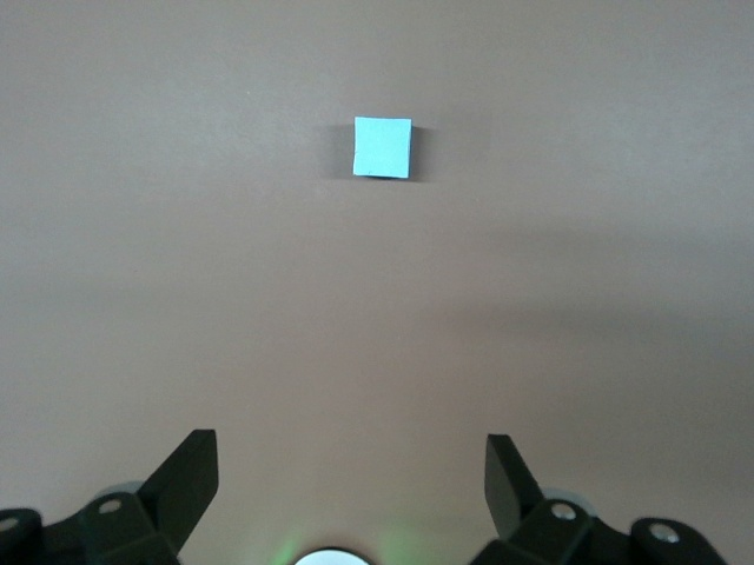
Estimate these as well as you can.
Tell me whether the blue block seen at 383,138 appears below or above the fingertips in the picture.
above
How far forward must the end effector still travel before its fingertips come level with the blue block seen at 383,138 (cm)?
32.9 cm
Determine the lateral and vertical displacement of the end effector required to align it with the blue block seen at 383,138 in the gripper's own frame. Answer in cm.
1.3 cm right and 19.0 cm up
